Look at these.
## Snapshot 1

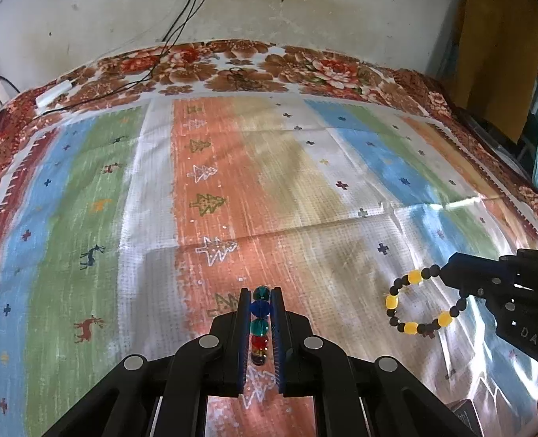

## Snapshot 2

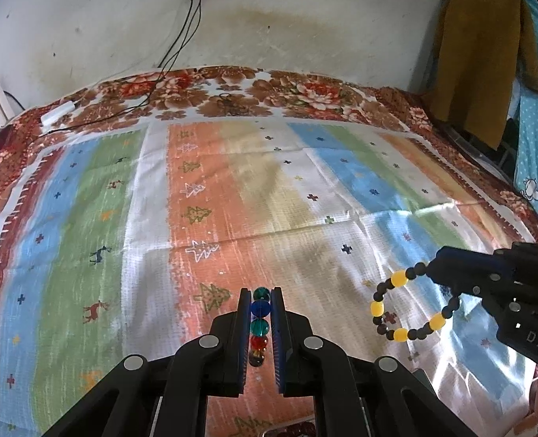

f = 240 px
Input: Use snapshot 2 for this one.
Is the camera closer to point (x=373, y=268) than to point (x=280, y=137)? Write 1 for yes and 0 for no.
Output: 1
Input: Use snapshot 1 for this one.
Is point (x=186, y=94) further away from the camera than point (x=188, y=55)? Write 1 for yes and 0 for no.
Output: 0
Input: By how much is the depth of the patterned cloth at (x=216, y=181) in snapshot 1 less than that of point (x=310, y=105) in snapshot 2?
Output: 492 mm
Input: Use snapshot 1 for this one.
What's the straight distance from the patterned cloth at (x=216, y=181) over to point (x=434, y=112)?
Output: 1019 mm
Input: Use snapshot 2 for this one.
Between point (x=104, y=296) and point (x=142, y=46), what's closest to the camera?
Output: point (x=104, y=296)
